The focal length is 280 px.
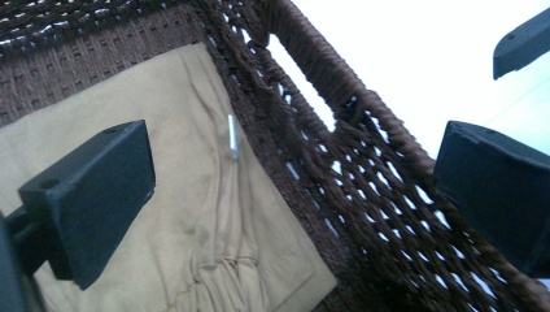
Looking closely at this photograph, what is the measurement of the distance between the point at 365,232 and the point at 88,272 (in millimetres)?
146

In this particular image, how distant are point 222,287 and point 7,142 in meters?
0.173

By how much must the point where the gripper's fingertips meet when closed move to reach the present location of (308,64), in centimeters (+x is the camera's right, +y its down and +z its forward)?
(1.3, -4.5, 4.5)

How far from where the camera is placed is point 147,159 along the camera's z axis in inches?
3.23

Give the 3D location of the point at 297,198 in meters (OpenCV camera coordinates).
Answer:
(0.018, 0.033, 0.219)

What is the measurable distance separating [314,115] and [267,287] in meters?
0.116

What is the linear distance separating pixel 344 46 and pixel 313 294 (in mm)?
237

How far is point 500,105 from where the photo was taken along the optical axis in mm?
283

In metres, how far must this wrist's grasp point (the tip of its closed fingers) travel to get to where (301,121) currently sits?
0.079

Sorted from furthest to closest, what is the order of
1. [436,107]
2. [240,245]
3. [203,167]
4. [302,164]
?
[436,107] > [302,164] > [203,167] > [240,245]

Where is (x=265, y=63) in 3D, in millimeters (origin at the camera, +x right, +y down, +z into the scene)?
(-7, -65, 198)

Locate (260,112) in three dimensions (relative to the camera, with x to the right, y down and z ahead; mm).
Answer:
(-13, -38, 242)

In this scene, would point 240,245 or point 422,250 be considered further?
point 240,245

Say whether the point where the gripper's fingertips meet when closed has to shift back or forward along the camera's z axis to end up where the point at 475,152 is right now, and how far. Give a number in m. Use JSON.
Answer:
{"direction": "back", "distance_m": 0.037}

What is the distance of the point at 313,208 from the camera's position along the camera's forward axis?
218 mm

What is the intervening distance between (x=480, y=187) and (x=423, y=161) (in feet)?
0.165

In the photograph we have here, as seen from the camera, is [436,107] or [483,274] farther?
[436,107]

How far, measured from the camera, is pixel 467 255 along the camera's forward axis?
11.6 cm

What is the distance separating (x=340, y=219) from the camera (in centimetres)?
21.0

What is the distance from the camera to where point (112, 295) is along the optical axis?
0.513ft

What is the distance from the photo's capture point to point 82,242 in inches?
2.30

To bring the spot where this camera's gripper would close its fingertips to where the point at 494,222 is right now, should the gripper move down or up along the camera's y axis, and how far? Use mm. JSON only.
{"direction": "down", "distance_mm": 21}

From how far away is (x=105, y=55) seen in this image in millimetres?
251

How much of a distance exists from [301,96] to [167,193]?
4.45 inches

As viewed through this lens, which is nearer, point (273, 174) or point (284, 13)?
point (284, 13)

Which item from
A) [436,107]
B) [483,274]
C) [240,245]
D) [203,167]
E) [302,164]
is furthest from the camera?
[436,107]

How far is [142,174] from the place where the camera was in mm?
79
